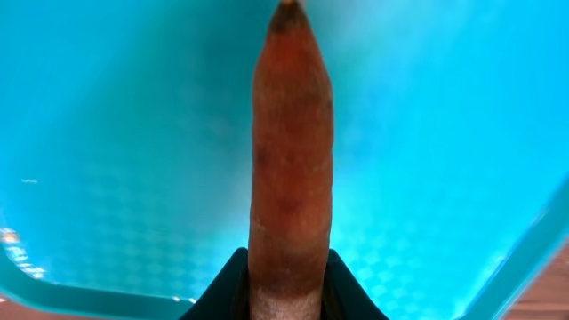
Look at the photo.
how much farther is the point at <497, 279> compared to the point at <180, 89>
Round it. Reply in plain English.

Roughly 6 cm farther from the camera.

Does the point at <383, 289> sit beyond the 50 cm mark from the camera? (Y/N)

N

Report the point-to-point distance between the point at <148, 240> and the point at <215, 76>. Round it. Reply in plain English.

It's about 14 cm.

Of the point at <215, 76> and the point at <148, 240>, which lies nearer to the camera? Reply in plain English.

The point at <215, 76> is closer.

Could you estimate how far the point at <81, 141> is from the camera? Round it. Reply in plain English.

Maybe 18 cm.

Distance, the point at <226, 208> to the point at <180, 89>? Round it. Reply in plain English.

Roughly 8 cm.

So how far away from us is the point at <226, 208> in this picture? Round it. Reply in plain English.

It's about 20 cm away.

